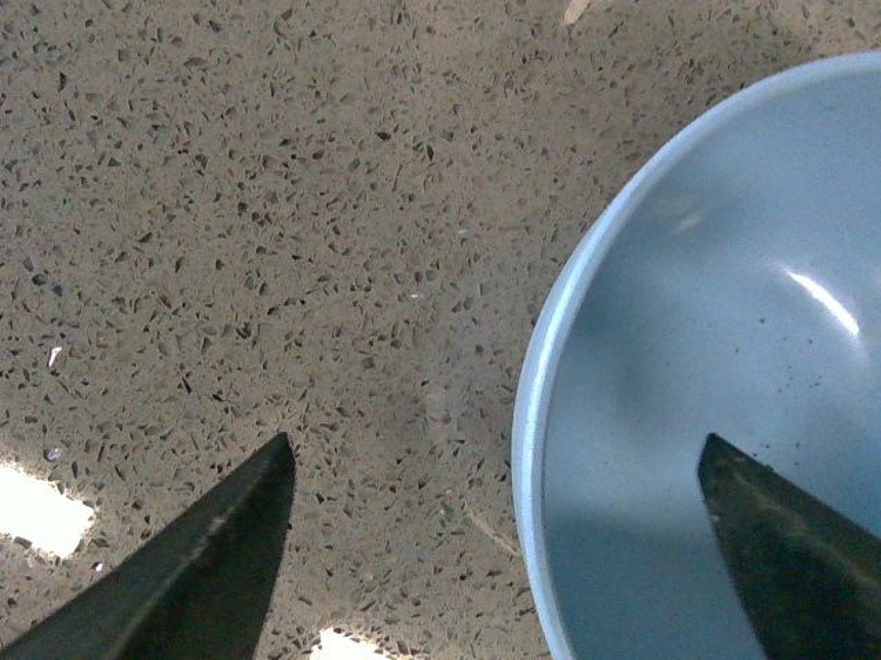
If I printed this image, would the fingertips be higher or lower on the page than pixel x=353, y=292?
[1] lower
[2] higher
1

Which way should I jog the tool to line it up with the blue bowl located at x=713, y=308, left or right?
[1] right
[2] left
1

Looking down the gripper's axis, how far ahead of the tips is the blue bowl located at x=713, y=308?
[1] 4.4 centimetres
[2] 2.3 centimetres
1

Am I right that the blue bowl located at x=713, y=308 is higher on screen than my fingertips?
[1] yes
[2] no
1

